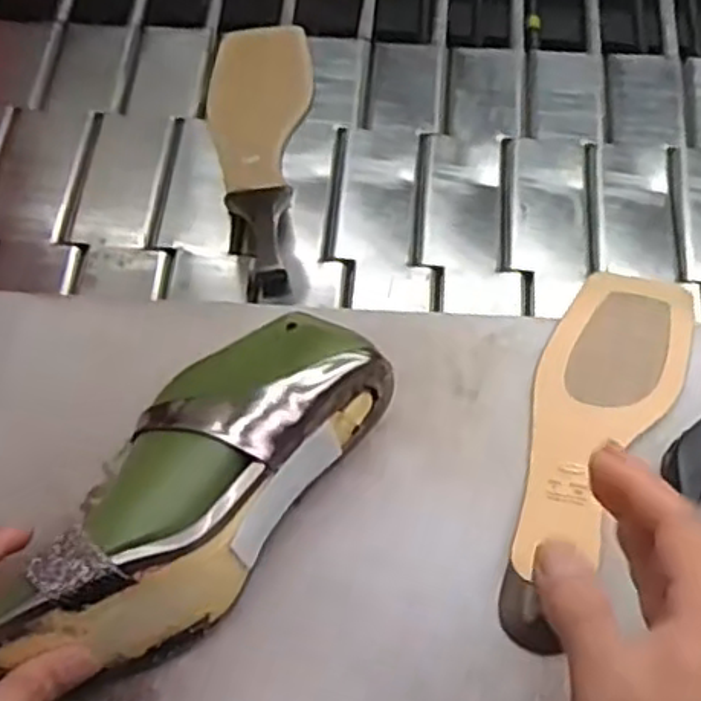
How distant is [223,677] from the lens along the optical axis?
434mm

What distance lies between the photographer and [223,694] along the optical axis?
0.429 m

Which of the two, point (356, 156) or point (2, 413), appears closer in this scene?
point (2, 413)

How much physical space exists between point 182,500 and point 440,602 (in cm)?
15.1

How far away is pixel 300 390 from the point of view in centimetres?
44.3

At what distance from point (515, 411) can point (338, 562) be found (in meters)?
0.138

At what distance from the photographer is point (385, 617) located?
0.450m

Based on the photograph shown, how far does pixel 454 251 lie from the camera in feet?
2.085

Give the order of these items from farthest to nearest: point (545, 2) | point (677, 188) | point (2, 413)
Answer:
point (545, 2) > point (677, 188) > point (2, 413)

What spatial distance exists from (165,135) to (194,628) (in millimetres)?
418

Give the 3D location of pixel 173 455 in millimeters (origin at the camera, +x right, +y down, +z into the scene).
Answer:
(-90, 55, 432)

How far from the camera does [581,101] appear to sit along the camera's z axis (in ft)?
2.321

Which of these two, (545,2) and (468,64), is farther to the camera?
(545,2)

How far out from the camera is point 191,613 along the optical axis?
0.415 metres

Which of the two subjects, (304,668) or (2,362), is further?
(2,362)

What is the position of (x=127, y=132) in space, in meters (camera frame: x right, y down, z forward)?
(-0.173, -0.167, 0.696)

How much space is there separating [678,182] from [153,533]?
0.492 meters

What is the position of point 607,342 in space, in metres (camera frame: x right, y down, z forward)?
(0.158, -0.003, 0.525)

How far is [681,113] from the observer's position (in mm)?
702

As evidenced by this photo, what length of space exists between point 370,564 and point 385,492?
42mm

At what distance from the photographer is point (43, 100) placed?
2.336 ft

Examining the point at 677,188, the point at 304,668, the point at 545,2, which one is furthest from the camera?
the point at 545,2

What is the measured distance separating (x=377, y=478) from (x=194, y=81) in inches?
15.75
